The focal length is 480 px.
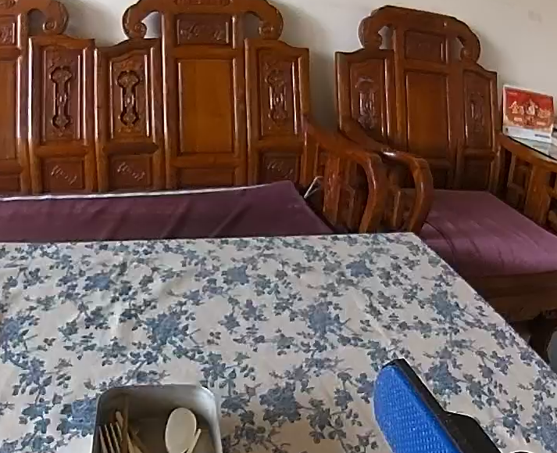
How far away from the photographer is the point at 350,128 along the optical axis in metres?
1.632

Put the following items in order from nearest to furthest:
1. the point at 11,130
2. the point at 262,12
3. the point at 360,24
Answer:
1. the point at 11,130
2. the point at 262,12
3. the point at 360,24

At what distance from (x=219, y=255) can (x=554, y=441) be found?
65.1 centimetres

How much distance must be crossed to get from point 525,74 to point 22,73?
6.467 feet

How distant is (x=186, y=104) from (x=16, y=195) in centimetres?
62.5

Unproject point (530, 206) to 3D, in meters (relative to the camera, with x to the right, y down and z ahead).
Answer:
(0.922, -0.071, 1.576)

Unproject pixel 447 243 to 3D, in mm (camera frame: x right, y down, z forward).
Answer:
(451, 43, 1224)

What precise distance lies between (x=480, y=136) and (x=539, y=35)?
60.0cm

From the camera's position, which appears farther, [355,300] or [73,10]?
[73,10]

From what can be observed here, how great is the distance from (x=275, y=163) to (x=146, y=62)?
21.28 inches

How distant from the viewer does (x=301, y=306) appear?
75.6 centimetres

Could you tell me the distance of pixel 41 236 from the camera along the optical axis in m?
1.137

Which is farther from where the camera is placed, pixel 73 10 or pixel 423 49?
pixel 423 49

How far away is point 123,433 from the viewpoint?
437mm

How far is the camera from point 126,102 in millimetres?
1450

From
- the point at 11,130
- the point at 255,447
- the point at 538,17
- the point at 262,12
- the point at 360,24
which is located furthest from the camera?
the point at 538,17

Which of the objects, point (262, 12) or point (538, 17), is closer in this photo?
point (262, 12)

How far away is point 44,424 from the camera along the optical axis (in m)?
0.461

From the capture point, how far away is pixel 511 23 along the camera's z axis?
1.730 meters

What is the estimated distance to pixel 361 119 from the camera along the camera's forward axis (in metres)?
1.651

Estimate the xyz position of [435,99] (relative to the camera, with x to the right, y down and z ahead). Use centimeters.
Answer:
(60.1, -46.4, 169.5)

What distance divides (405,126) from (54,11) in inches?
50.05

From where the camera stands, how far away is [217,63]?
1.497 metres
